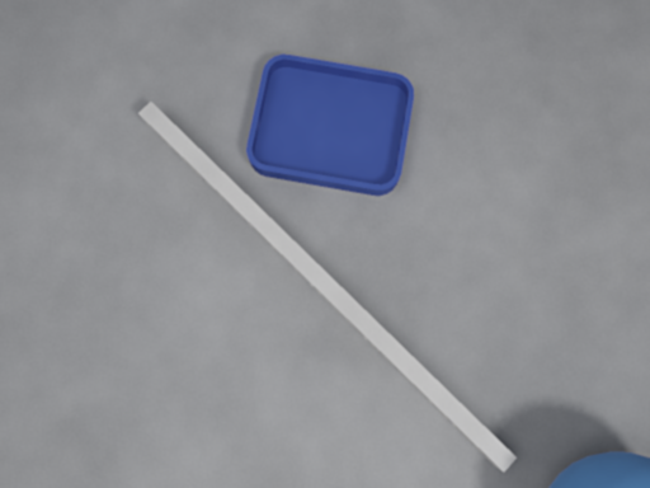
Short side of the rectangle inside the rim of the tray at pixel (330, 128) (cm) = 5.4
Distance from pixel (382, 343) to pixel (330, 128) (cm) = 10.6
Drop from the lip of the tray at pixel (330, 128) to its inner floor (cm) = 0.8
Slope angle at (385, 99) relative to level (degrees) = 0
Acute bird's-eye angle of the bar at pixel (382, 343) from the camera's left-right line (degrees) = 44
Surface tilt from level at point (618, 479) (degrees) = 61
